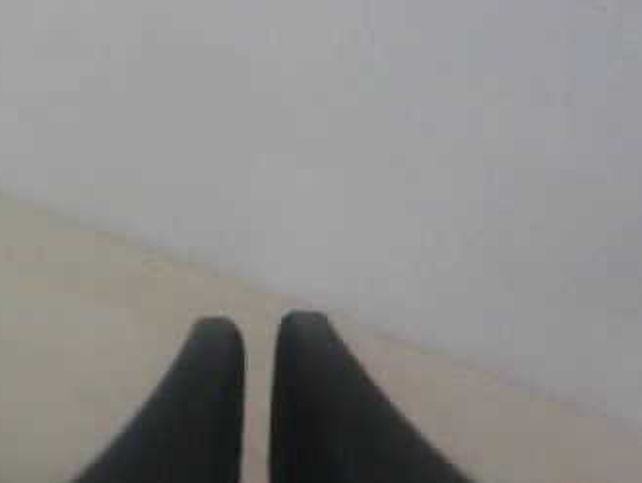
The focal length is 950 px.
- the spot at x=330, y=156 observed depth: 68.2cm
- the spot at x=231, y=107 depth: 66.9cm
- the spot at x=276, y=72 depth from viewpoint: 65.9cm
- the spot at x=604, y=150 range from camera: 67.8cm
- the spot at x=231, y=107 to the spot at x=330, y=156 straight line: 7.9cm
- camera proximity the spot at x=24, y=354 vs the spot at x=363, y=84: the spot at x=24, y=354
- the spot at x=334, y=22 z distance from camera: 64.6cm
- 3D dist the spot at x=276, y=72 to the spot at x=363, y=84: 6.1cm
